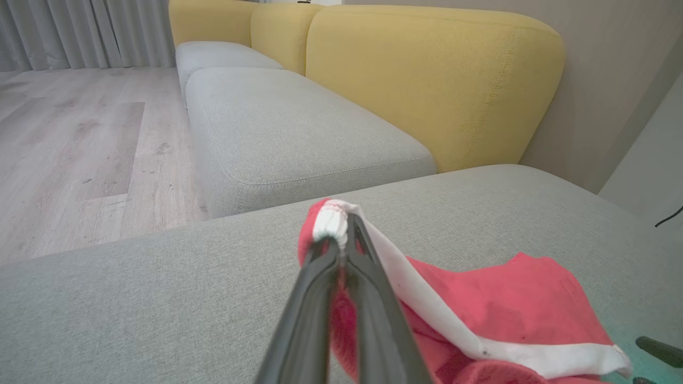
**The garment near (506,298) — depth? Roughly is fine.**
214 mm

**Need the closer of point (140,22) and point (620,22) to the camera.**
point (620,22)

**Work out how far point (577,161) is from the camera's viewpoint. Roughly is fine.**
729 mm

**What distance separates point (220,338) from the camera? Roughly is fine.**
204 mm

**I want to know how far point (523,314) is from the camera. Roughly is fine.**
201 mm

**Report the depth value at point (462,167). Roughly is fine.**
725 mm

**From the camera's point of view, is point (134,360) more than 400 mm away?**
no

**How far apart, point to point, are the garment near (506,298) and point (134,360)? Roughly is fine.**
296 mm

